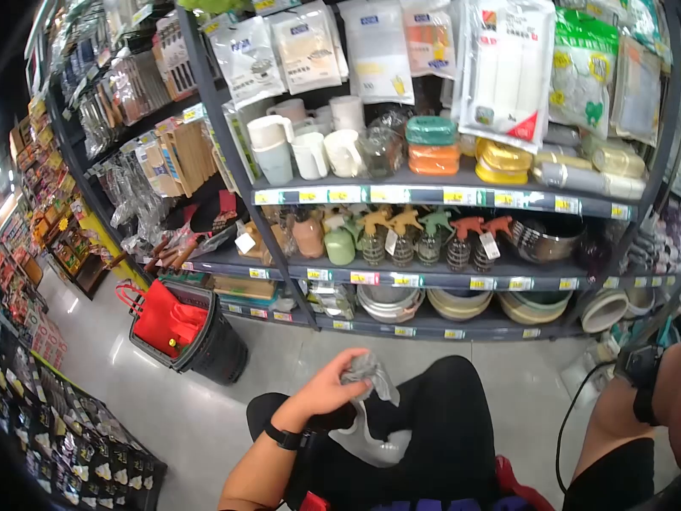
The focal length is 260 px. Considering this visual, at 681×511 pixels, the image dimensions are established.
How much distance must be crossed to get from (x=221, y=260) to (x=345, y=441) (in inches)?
40.52

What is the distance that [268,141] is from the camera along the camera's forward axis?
23.33 inches

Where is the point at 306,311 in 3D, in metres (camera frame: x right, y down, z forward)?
(-0.159, 0.259, 1.187)

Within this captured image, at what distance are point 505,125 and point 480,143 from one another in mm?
132

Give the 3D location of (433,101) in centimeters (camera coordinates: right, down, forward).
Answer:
(27.7, -46.7, 65.9)

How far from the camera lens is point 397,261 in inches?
32.54

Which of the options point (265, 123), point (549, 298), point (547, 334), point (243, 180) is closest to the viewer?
point (265, 123)

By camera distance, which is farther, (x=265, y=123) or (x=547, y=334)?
(x=547, y=334)

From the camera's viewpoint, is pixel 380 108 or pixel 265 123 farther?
pixel 380 108

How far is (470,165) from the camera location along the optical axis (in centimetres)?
58.1

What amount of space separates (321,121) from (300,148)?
7.40 inches

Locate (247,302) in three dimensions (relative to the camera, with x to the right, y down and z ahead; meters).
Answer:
(-0.505, 0.255, 1.340)

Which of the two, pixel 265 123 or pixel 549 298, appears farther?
pixel 549 298

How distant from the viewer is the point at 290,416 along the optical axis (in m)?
0.370

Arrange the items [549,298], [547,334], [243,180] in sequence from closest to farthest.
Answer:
[243,180]
[549,298]
[547,334]

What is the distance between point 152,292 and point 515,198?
1.464 metres

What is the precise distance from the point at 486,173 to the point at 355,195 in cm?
32.4

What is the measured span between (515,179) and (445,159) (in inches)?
7.31

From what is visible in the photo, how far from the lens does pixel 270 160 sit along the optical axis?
24.80 inches

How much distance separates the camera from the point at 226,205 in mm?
1223

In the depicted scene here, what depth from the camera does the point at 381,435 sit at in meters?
0.846

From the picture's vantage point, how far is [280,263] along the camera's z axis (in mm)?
923

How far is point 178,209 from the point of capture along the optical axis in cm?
132.2
